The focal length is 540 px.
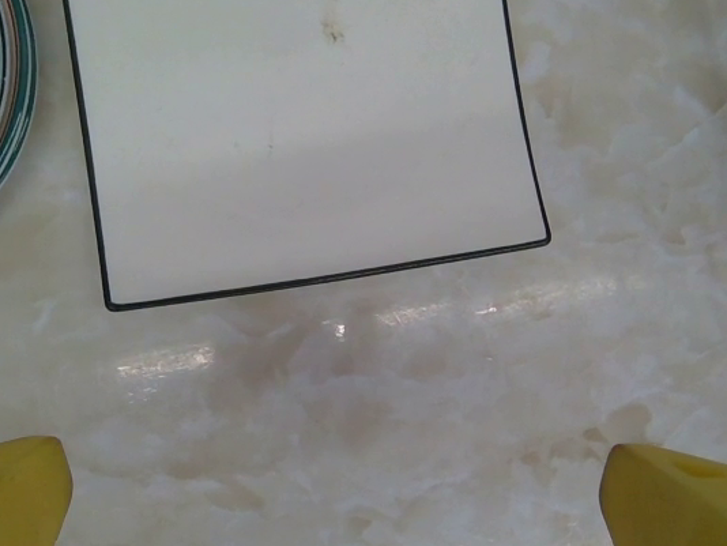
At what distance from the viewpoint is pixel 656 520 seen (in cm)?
8.3

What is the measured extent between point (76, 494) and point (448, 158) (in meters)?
0.26

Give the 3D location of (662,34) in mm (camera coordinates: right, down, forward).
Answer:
(165, -132, 303)

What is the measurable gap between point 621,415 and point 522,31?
21.4cm

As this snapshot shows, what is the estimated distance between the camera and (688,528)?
0.250ft

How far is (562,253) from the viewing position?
293 millimetres

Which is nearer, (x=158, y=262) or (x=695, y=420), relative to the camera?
(x=158, y=262)

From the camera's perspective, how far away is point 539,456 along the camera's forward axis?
28.9 centimetres

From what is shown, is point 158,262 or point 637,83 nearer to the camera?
point 158,262

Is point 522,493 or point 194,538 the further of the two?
point 522,493

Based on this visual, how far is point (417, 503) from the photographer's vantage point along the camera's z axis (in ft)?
0.92

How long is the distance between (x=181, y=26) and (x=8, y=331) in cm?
17.7

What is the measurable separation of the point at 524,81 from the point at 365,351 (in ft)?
0.55

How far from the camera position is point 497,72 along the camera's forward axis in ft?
0.95

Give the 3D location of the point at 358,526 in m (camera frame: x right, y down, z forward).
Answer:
(-0.003, 0.131, 0.276)

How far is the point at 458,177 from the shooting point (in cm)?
28.6

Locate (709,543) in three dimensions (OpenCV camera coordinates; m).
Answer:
(0.045, 0.035, 0.072)

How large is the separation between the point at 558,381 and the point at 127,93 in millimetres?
270

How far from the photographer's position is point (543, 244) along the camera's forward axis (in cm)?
29.1

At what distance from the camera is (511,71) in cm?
29.1

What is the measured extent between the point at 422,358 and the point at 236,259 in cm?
10.9
